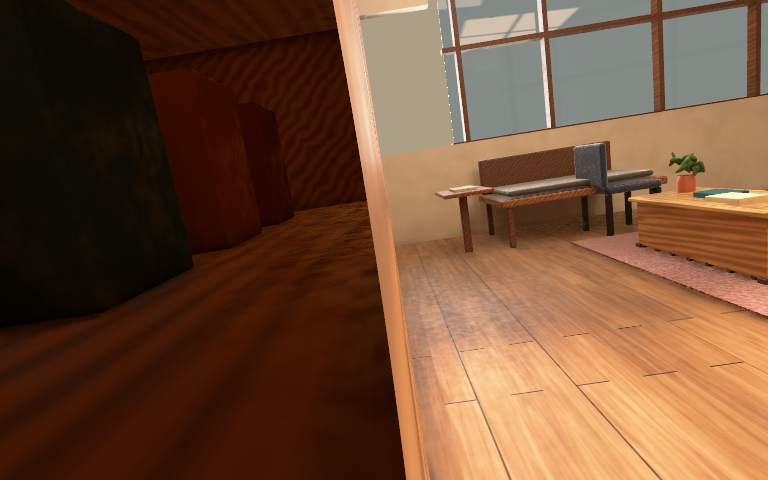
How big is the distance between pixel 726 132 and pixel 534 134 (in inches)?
97.17

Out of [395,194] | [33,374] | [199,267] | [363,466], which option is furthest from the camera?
[395,194]

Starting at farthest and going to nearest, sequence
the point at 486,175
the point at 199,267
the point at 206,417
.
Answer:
1. the point at 486,175
2. the point at 199,267
3. the point at 206,417

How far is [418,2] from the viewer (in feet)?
15.596

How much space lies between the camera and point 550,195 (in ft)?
13.111

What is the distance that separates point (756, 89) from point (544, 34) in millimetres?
2810

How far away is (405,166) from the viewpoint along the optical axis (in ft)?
16.708

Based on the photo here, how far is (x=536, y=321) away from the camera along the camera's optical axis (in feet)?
7.598

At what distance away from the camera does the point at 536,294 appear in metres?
2.740

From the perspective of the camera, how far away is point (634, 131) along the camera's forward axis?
5.021 metres

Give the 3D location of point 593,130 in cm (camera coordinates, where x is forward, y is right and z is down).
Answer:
(501.8, 268.9, -140.6)

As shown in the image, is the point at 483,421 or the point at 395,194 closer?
the point at 483,421

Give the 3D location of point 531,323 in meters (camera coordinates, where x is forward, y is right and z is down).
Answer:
(2.300, 0.868, 0.491)

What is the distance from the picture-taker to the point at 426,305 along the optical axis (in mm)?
2863

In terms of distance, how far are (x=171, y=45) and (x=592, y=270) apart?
3081mm

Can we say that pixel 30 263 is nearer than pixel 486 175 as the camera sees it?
Yes

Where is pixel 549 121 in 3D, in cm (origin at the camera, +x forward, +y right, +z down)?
(505.1, 213.8, -153.1)

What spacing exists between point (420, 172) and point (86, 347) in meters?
5.007

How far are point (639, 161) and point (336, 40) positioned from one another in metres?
5.311

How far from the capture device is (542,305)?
8.316 feet

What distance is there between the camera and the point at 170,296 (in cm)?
32.9

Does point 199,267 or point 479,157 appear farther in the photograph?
point 479,157

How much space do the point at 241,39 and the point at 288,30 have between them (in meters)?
0.128
